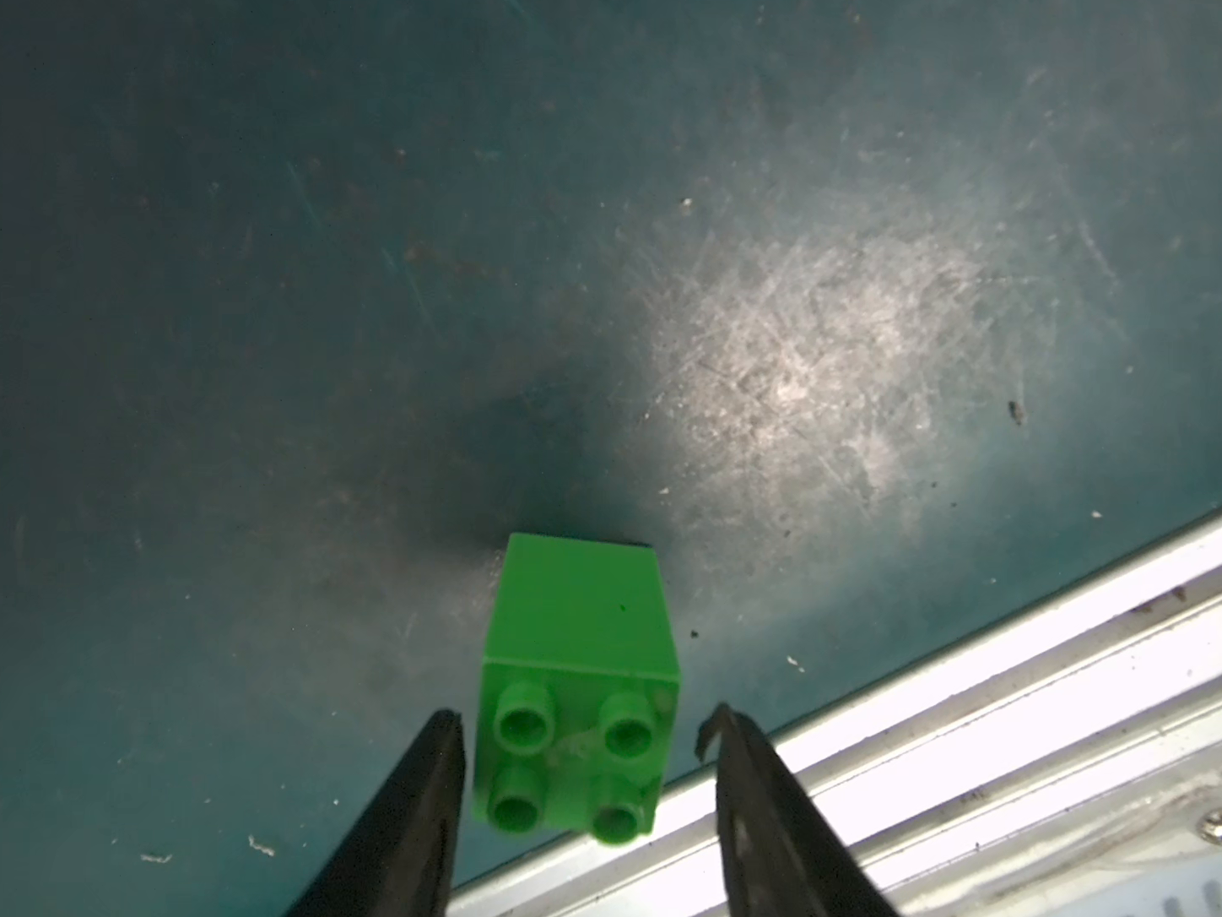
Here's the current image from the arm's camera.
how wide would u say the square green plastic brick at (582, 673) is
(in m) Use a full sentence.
Width-wise, the square green plastic brick at (582, 673) comes in at 0.03 m.
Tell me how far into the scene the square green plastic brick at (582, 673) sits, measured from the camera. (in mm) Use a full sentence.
From where the picture was taken, the square green plastic brick at (582, 673) is about 83 mm away.
